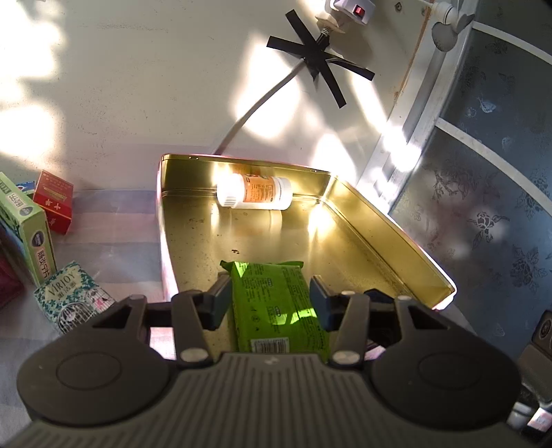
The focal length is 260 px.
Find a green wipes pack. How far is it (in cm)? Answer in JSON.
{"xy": [276, 303], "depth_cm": 21.8}
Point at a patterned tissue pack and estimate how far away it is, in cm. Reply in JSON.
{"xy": [72, 296], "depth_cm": 15.7}
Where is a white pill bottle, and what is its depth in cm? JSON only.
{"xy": [255, 196], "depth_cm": 36.7}
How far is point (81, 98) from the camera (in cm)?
23.9
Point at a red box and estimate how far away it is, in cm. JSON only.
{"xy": [53, 200], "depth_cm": 22.3}
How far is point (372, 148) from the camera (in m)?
0.555
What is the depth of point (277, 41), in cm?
31.2
